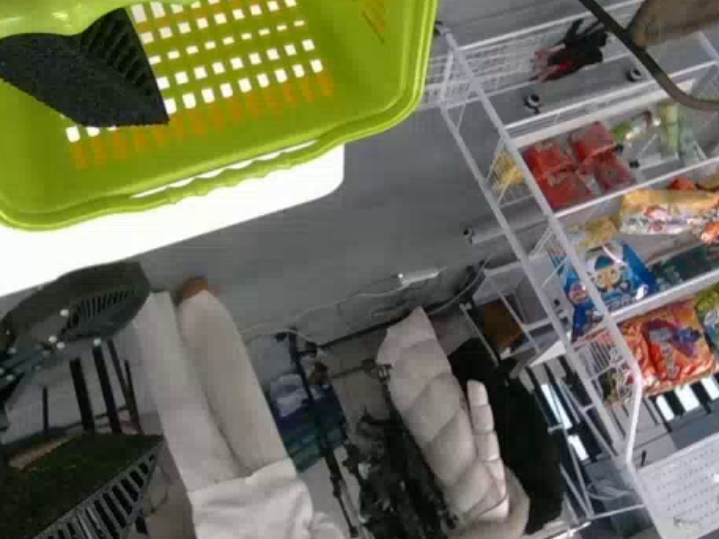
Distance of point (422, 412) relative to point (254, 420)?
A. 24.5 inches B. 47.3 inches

B

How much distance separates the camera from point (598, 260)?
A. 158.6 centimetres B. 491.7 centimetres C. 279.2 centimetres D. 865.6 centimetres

A

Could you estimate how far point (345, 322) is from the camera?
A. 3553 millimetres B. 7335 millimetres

A

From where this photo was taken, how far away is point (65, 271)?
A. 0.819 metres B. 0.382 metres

A

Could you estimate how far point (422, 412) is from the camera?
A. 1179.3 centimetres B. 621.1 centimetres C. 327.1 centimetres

C

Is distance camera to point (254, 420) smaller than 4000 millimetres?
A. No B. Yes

B

